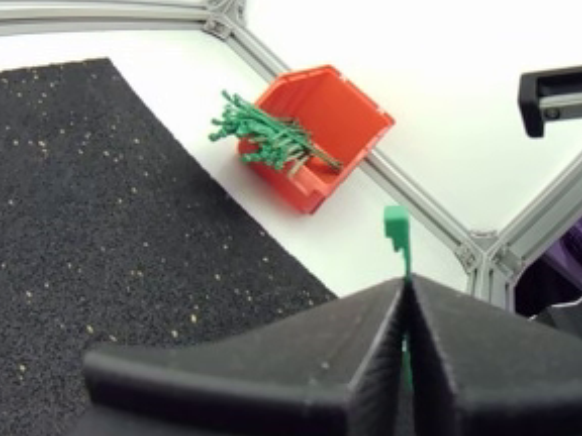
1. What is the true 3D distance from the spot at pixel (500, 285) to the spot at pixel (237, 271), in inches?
They're about 18.9 inches apart.
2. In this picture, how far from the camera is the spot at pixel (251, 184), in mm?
The depth is 579 millimetres.
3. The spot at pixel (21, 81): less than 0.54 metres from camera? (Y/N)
Y
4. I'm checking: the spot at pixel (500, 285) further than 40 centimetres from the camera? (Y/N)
Y
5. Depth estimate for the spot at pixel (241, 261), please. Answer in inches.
The depth is 17.9 inches.
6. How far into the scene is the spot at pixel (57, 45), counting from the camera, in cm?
Roughly 51.7 centimetres from the viewpoint.
